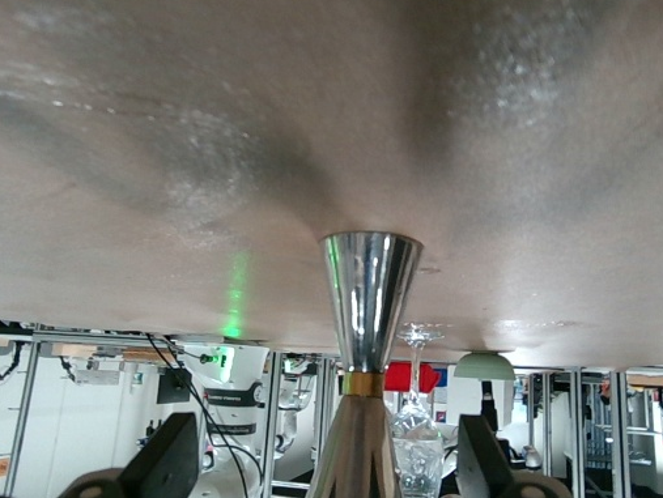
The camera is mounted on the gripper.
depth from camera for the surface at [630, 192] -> 126 mm
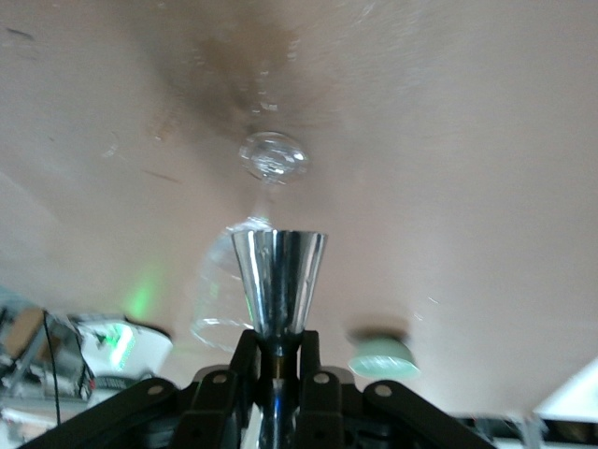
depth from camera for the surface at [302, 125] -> 345 mm
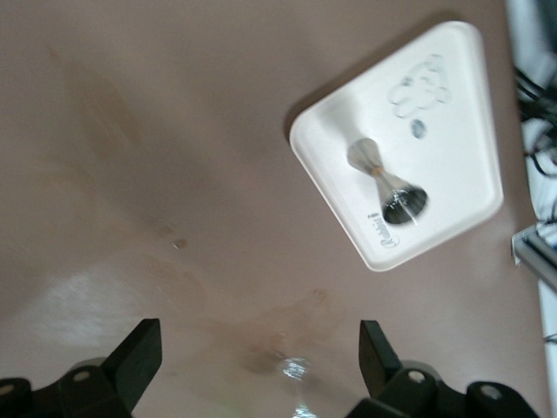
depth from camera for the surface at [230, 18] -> 307 mm
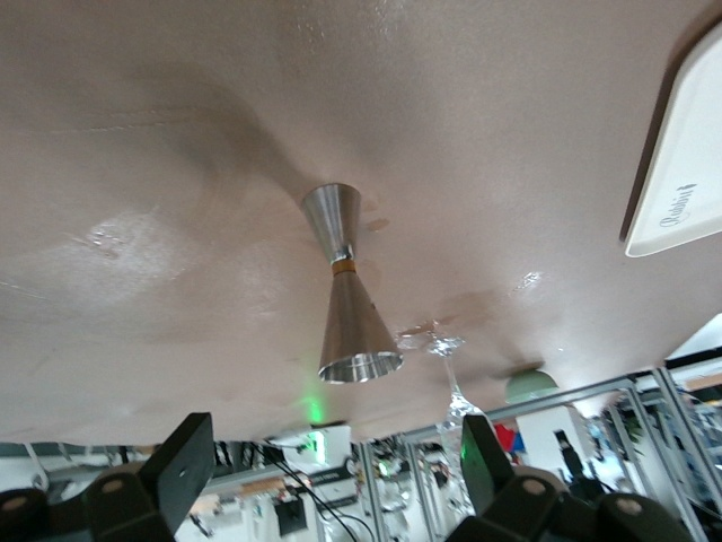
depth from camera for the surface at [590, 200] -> 363 mm
